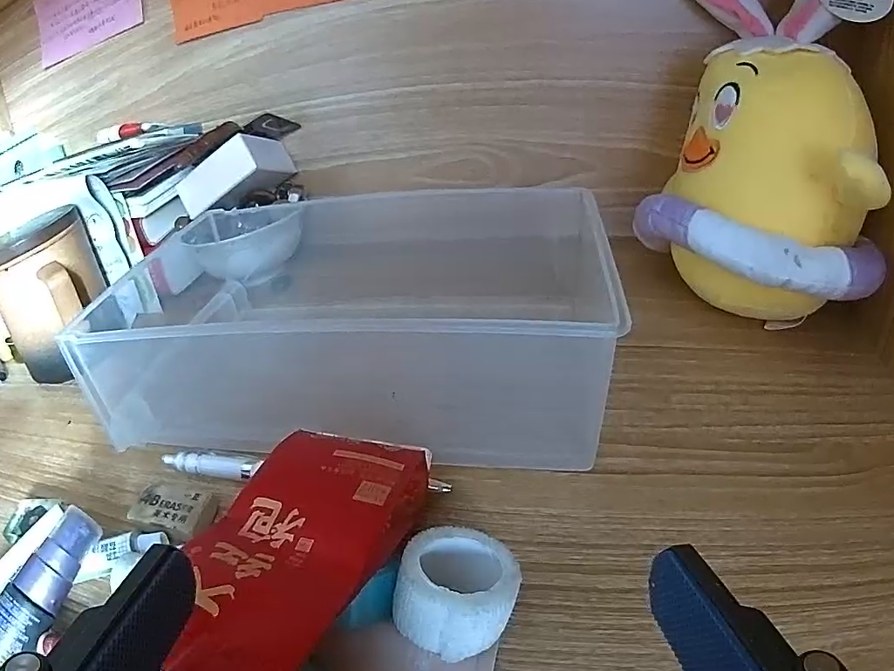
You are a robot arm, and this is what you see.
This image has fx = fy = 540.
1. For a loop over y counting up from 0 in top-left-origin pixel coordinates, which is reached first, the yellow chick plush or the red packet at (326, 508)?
The yellow chick plush
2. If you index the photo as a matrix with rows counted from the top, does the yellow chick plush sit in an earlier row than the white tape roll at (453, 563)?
Yes
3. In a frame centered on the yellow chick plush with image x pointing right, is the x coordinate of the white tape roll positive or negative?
Negative
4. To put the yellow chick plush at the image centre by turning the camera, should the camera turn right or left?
Right
